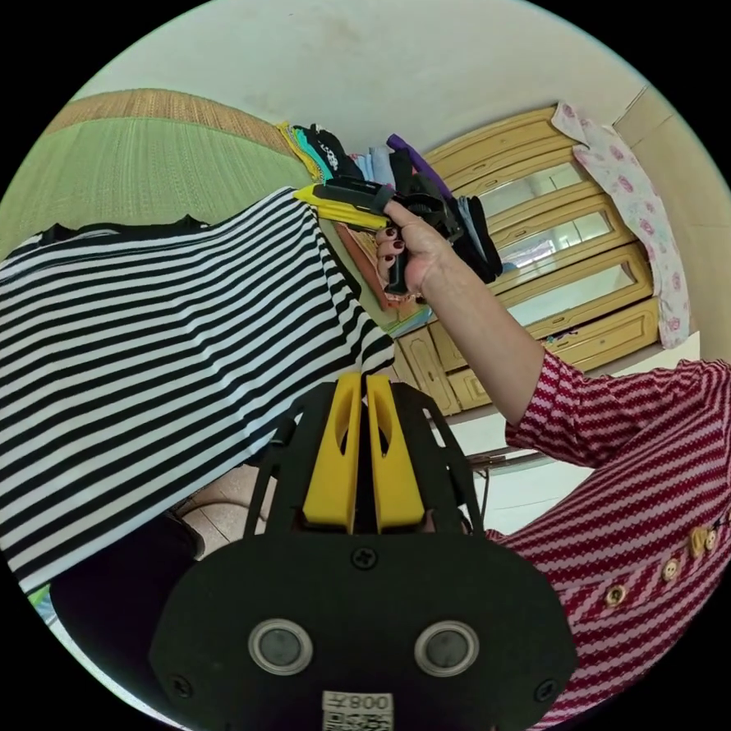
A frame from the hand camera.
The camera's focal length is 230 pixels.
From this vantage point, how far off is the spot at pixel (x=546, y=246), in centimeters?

121.9 centimeters

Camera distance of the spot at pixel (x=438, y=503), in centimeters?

6.1 centimeters

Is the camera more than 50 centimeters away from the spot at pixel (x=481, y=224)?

Yes

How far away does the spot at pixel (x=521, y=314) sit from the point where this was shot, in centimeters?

144.5 centimeters

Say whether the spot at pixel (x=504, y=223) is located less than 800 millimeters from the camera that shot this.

No

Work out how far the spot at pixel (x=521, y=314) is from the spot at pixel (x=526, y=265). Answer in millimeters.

359 millimeters

